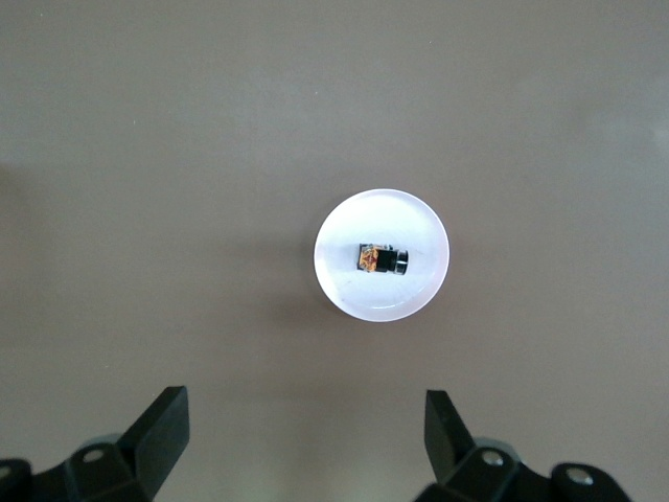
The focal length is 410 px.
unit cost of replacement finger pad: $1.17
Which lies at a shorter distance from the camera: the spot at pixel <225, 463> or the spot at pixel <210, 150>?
The spot at pixel <210, 150>
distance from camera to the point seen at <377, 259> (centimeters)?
54.1 cm
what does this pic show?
A small black and orange object sits on a round white plate on a plain grey-brown surface, with two black gripper fingers at the bottom edge.
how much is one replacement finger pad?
One replacement finger pad costs $1.17.
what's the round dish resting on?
a plain grey-brown surface
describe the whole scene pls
The view looks down on a mostly bare grey-brown surface with soft shadows and a few faint reflections. A round whitish plate sits near the middle with a small black and orange item on it. Two black gripper fingers reach in from the bottom left and bottom right, and neither is touching the plate.
